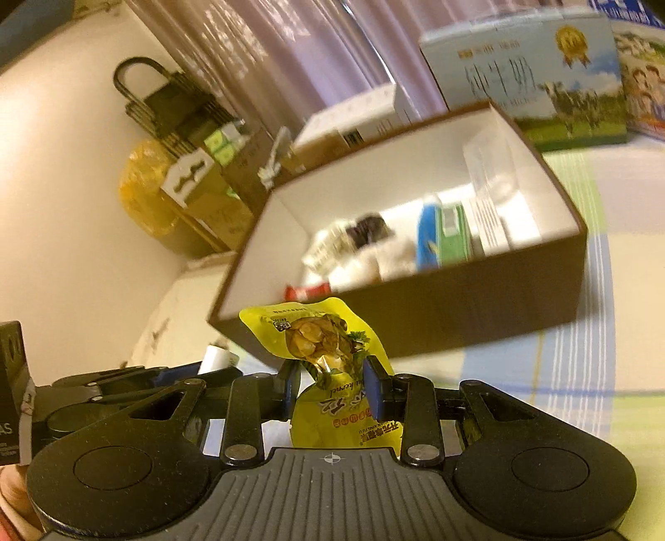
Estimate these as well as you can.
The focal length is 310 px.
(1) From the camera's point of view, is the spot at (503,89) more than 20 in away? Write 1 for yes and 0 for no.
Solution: 0
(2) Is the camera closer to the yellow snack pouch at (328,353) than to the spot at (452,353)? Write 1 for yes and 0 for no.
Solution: 1
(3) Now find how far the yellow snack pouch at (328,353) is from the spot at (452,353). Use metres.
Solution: around 0.185 m
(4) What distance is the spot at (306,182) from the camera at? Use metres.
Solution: around 0.430 m
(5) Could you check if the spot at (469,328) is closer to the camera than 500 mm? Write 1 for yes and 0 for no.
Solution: 1
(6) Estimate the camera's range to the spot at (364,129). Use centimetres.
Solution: around 40.9 cm
